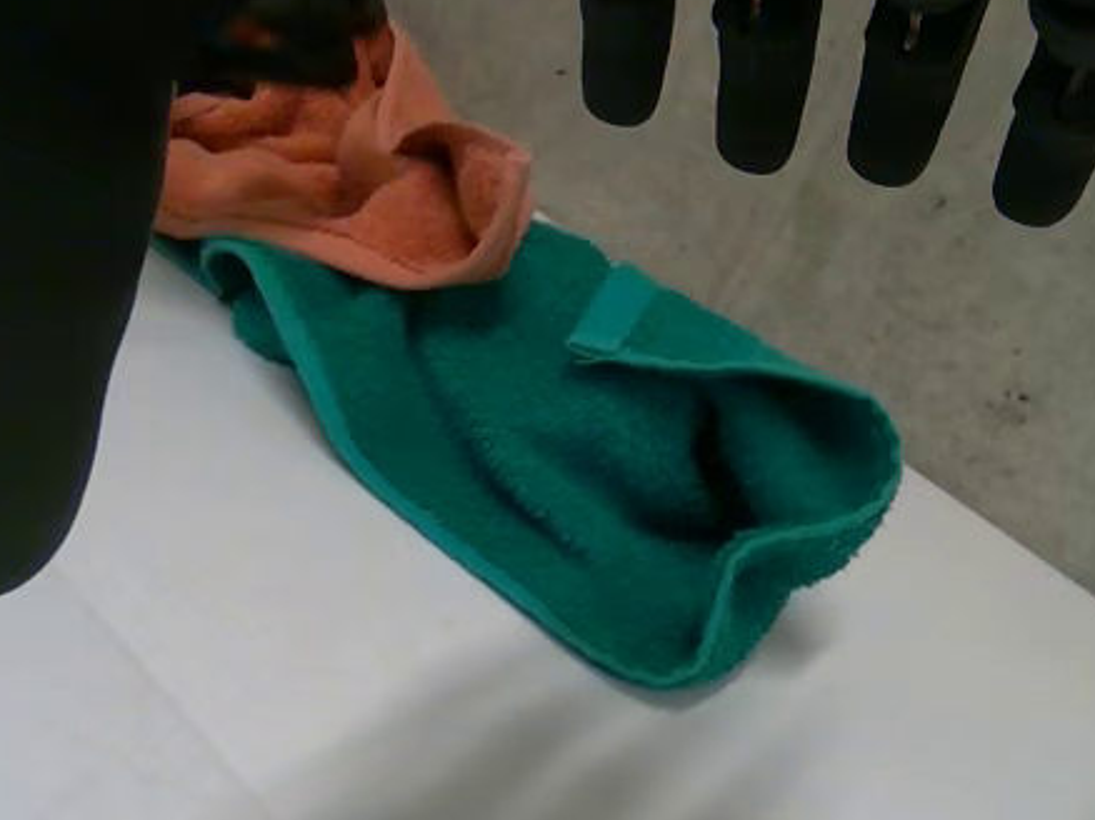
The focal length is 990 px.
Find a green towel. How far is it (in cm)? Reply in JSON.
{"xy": [598, 443], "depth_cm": 35.7}
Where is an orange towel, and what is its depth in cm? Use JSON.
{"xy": [426, 193], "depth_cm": 38.9}
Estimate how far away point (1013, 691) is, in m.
0.426
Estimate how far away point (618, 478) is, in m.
0.359
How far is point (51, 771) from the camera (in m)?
0.201
